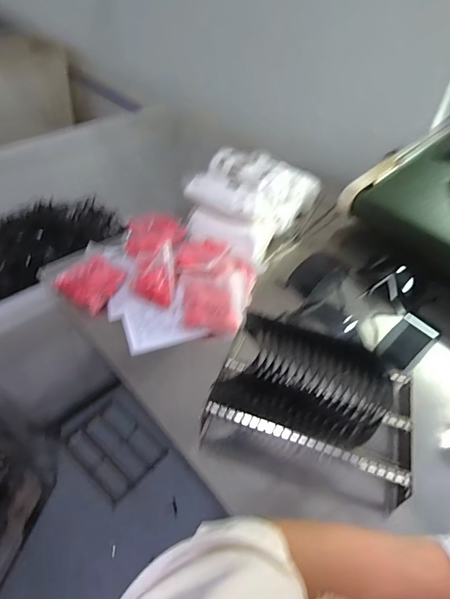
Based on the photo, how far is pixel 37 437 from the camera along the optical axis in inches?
50.80

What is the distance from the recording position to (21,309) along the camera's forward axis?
3.474 ft

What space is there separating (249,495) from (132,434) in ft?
2.65

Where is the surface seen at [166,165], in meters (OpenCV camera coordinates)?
(-0.259, -0.594, 1.688)

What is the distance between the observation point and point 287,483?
0.66 m

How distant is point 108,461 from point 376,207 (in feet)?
3.83

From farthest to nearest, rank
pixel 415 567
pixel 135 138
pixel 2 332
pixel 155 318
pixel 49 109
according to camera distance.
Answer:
1. pixel 49 109
2. pixel 135 138
3. pixel 2 332
4. pixel 155 318
5. pixel 415 567

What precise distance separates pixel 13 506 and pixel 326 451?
103.7 centimetres

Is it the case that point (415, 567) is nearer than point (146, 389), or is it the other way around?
point (415, 567)

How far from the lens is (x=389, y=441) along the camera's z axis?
627 mm

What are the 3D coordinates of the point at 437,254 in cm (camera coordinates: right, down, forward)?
(47.3, -10.0, 85.0)

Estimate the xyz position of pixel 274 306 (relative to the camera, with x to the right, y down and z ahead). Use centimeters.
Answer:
(10.5, 1.5, 81.4)

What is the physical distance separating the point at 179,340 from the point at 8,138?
2.10 m

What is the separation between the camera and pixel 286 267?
0.89 metres

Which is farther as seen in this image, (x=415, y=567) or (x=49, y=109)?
(x=49, y=109)

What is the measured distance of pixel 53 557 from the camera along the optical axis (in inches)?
44.95

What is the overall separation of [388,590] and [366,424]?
20.6 cm

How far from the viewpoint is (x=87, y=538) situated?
118.5 centimetres

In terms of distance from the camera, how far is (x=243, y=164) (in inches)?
35.24

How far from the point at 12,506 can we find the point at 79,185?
3.946 feet

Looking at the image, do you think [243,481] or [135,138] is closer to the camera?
[243,481]

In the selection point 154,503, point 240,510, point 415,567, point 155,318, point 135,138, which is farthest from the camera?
point 135,138

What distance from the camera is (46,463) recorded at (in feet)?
4.28
